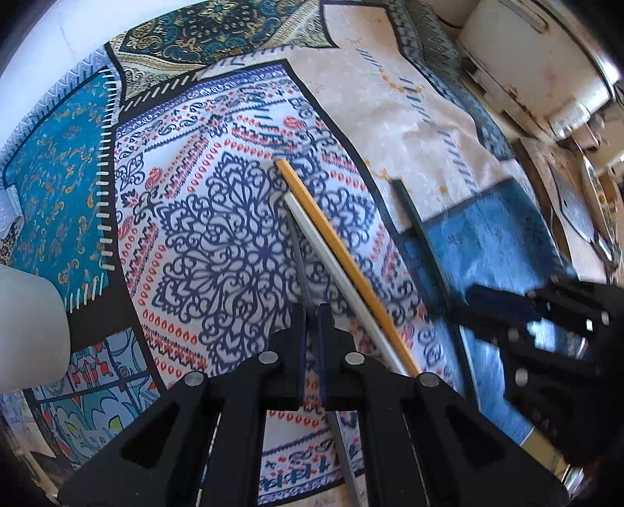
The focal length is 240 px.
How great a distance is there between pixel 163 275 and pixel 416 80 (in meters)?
0.302

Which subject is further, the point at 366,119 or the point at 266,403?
the point at 366,119

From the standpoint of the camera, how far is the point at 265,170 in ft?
0.468

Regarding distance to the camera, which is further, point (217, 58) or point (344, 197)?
point (217, 58)

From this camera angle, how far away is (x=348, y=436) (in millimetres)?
111

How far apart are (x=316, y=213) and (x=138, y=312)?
123mm

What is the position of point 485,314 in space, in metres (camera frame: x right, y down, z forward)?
(0.099, 0.036, 0.107)

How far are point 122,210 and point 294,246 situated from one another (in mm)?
122

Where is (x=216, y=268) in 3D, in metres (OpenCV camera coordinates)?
(-0.053, 0.009, 0.126)

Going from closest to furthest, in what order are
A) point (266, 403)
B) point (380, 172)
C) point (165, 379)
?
point (266, 403), point (165, 379), point (380, 172)

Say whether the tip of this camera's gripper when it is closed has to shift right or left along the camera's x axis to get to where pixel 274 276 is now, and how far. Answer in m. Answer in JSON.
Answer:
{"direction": "left", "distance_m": 0.020}

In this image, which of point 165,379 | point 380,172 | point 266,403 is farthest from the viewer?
point 380,172

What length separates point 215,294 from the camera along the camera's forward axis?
12.2 centimetres

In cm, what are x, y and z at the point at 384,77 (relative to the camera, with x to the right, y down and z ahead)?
(7.0, -17.0, 18.1)

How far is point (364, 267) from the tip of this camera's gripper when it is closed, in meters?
0.040

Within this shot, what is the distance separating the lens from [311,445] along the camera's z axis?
0.353 feet

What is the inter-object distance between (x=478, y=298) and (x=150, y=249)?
207 mm

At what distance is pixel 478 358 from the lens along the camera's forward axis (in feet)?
0.440

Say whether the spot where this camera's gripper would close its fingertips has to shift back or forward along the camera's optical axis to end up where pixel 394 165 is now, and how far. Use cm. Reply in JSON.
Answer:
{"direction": "forward", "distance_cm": 2.7}

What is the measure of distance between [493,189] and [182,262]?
0.843ft

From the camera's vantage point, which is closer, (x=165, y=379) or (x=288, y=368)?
(x=288, y=368)

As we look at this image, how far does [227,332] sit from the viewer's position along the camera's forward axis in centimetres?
11.8

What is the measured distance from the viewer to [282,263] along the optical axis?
132mm

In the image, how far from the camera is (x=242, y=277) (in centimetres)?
12.7

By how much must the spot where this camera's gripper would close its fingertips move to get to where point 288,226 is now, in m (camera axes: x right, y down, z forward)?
(-0.013, -0.049, 0.007)

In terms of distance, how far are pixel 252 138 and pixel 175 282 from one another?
0.351 ft

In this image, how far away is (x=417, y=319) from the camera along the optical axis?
135 millimetres
